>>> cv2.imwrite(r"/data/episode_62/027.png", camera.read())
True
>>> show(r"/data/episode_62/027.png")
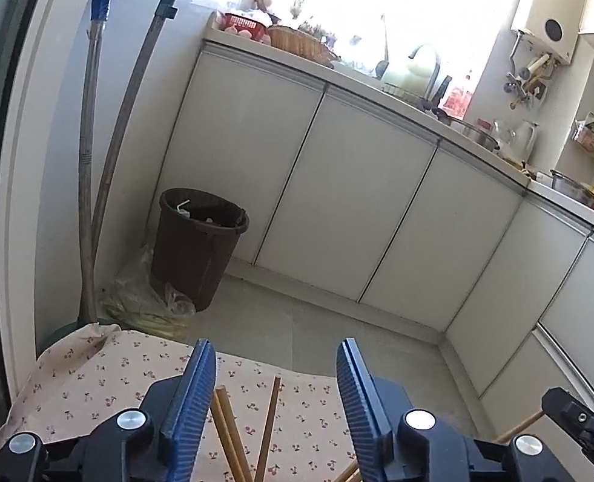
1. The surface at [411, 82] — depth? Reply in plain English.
The surface at [411, 82] appears at a camera distance of 56.5 inches.
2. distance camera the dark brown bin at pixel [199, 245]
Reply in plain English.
In this image, the depth of the dark brown bin at pixel [199, 245] is roughly 36.6 inches.
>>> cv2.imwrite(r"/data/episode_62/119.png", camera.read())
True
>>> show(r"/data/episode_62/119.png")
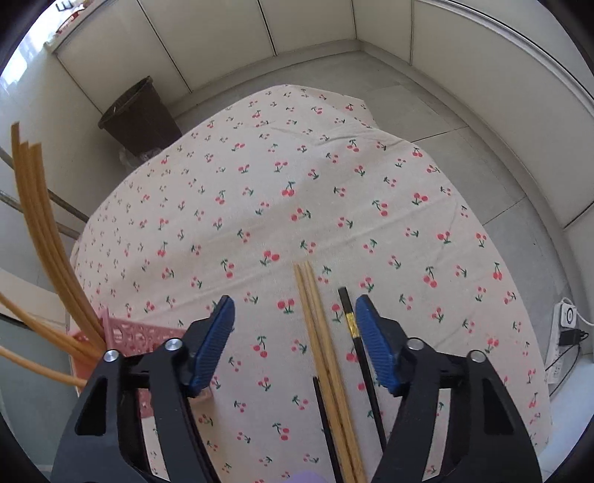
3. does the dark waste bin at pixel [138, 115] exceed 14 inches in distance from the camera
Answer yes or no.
Yes
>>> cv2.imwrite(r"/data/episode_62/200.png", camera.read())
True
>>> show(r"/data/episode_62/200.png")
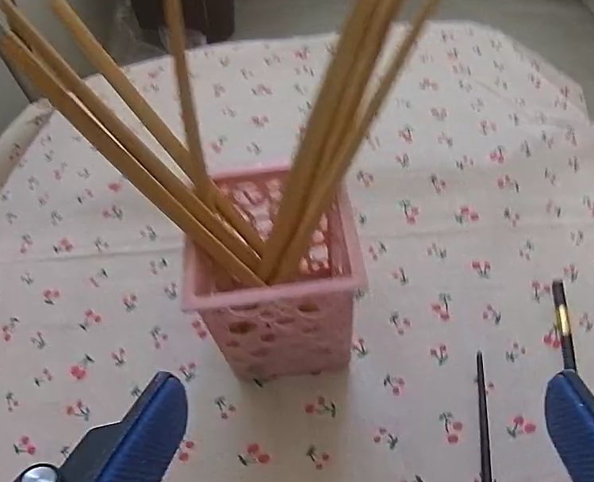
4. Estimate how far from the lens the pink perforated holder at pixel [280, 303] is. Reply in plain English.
Relative to the camera, the pink perforated holder at pixel [280, 303] sits at a depth of 8.2 inches.
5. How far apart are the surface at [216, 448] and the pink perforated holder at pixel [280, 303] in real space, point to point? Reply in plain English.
The pink perforated holder at pixel [280, 303] lies at a distance from the surface at [216, 448] of about 4.2 inches.
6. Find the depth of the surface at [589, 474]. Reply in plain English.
Judging by eye, the surface at [589, 474] is 3.0 inches from the camera.
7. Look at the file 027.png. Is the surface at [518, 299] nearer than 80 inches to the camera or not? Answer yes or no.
Yes
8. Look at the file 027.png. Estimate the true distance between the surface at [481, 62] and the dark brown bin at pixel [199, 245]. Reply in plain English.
As the crow flies, the surface at [481, 62] to the dark brown bin at pixel [199, 245] is 61.3 inches.
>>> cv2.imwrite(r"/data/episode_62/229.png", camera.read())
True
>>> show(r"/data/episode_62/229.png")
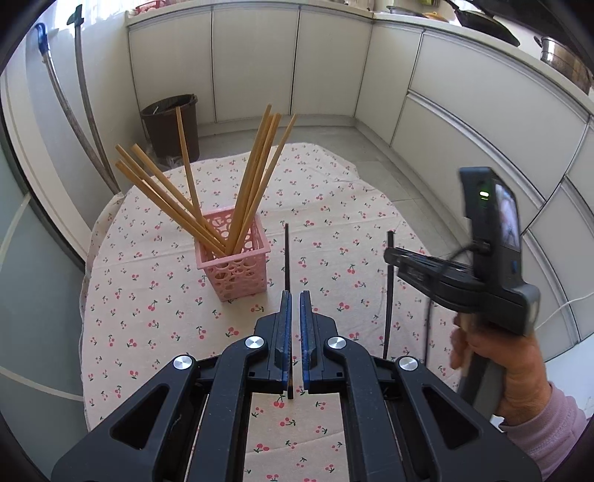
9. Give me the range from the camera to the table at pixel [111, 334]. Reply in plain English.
In this image, the depth of the table at pixel [111, 334] is roughly 9.0 inches.
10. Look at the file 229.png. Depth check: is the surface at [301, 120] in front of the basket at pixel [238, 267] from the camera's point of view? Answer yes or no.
No
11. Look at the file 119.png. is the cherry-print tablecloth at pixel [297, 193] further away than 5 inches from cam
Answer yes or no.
Yes
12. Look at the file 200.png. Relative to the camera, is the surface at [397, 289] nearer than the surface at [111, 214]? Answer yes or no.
Yes
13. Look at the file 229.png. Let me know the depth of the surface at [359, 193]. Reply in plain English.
The image puts the surface at [359, 193] at a depth of 17.9 inches.
